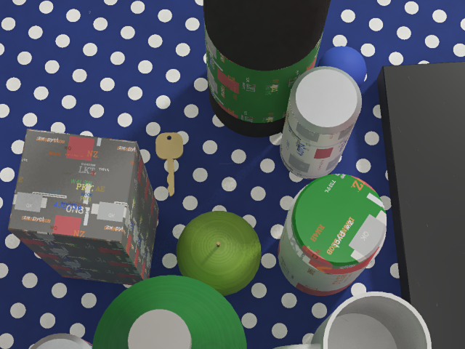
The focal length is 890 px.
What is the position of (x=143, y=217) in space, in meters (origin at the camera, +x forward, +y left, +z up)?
(0.658, 0.066, -0.032)

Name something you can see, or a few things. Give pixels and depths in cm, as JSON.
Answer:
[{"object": "key", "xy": [169, 154], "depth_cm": 77.2}, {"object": "can", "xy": [319, 121], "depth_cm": 64.4}]

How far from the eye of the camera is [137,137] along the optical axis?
0.780 m

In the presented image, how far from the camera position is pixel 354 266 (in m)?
0.626

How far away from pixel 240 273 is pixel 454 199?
19.0 cm

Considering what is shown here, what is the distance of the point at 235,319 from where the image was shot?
50.3 cm

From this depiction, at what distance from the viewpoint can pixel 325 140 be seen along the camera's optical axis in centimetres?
66.0

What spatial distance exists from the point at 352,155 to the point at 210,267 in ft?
0.574

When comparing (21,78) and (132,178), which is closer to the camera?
(132,178)

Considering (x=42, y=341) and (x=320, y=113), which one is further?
(x=320, y=113)

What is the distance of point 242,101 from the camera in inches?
27.54

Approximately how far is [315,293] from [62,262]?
0.207 meters

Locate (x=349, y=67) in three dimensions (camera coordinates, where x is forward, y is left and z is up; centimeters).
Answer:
(75.4, -9.9, 9.0)

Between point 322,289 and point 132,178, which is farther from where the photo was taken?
point 322,289

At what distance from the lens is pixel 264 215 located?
0.762 metres

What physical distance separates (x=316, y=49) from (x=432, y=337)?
248 mm

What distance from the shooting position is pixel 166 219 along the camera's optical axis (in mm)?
761

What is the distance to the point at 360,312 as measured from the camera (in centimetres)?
72.7
